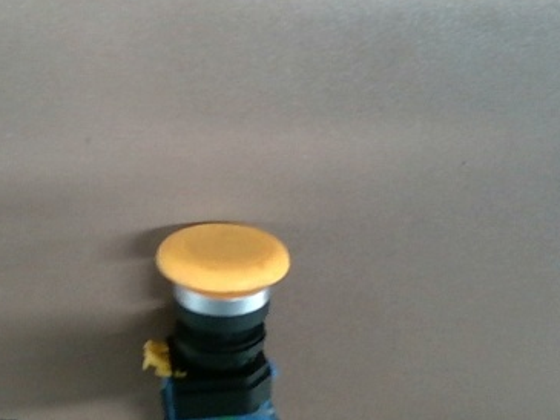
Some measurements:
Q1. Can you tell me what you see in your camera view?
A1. A mushroom-shaped push button with a yellow-orange cap, a silver collar and a black body is in front of a plain greyish-brown surface.

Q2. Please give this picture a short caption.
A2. Yellow-orange mushroom push button

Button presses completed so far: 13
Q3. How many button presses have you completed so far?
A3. 13 presses

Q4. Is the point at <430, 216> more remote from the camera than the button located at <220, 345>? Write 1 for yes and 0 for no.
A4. 1

